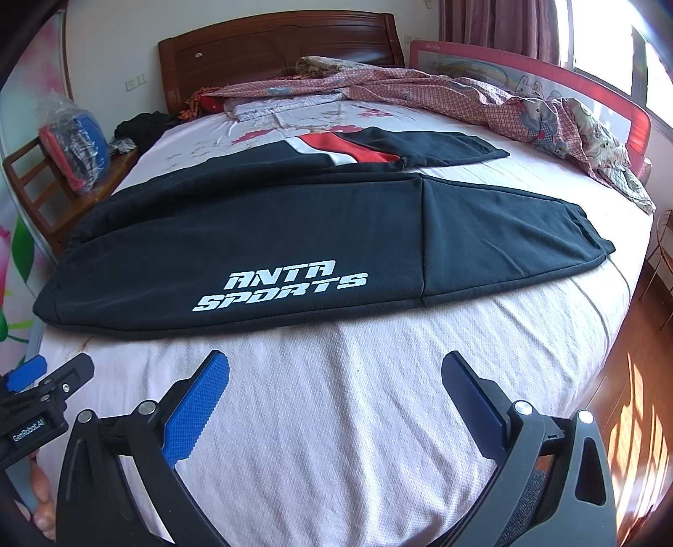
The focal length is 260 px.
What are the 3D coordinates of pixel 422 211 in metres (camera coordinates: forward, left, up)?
(0.264, -0.093, 0.077)

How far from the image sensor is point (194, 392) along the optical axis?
79mm

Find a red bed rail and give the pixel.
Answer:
[630, 113]

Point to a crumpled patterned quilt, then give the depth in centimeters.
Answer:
(525, 109), 44.9 centimeters

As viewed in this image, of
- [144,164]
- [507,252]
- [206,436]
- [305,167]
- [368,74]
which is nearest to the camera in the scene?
[206,436]

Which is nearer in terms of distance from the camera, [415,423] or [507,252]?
[415,423]

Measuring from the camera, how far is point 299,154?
14.37 inches

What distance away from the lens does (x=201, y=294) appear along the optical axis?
0.669 ft

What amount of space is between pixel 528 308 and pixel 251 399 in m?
0.238

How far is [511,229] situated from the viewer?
24.6cm

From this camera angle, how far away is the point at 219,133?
654 mm

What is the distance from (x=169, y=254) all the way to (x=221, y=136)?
1.810 feet

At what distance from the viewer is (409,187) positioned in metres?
0.298

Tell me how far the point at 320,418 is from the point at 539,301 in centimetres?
21.8

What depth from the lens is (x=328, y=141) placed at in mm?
410

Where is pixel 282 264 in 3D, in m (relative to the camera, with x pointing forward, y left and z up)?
(0.226, 0.048, 0.015)

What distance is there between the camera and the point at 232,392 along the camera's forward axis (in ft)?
0.510

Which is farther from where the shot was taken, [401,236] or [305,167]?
[305,167]

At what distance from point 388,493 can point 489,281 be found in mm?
182
